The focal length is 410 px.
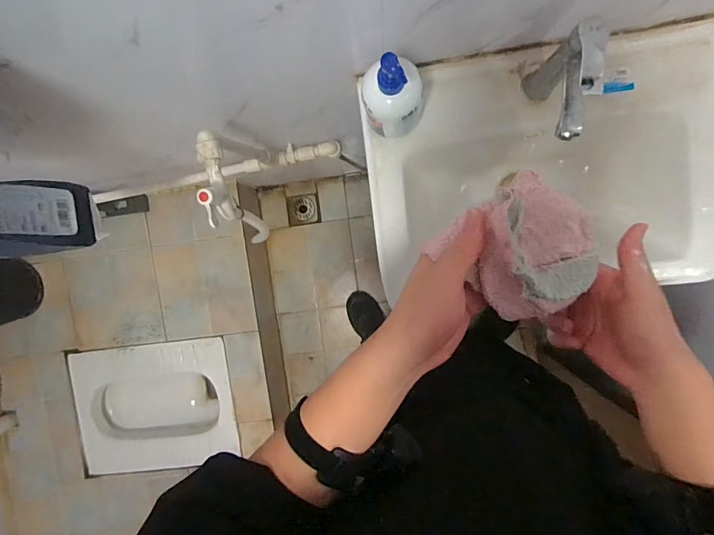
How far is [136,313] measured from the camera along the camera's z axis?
4.250ft

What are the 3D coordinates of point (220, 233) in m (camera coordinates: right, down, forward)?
(-0.411, -0.102, 1.232)

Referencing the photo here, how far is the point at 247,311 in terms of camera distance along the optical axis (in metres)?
1.26

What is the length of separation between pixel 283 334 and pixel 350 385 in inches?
45.39

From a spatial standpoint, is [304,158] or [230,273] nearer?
[304,158]

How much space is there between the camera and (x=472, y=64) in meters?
0.58

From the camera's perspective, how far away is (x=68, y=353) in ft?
4.24

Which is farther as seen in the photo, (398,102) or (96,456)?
(96,456)

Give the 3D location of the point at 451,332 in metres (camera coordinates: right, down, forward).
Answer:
(0.068, 0.047, 0.295)

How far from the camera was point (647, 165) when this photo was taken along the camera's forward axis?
0.60m

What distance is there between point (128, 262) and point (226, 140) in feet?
2.30

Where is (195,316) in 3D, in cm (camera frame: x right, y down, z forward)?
(-50.2, 15.3, 127.5)

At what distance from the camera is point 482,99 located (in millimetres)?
614

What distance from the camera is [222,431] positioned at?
1303mm

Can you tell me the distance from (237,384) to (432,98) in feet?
3.38

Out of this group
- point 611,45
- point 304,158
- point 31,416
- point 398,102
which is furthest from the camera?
point 31,416

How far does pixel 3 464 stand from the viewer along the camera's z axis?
4.296 ft

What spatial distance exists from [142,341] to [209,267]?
13.12 inches

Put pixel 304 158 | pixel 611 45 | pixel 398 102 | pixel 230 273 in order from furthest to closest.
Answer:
pixel 230 273 → pixel 304 158 → pixel 611 45 → pixel 398 102

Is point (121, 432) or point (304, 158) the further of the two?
point (121, 432)

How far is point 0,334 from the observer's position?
4.127 ft

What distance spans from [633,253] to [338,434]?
274 millimetres

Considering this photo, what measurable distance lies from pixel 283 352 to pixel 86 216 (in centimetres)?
93.7
